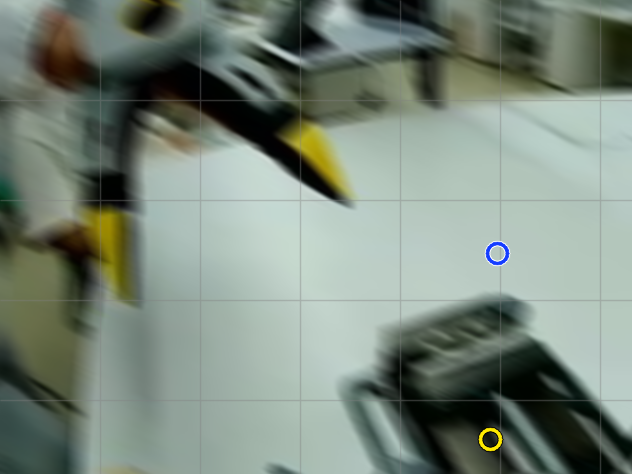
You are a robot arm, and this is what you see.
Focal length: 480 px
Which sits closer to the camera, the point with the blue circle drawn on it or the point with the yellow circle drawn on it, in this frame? point with the yellow circle drawn on it
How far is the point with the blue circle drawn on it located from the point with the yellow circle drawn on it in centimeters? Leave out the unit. 21.7
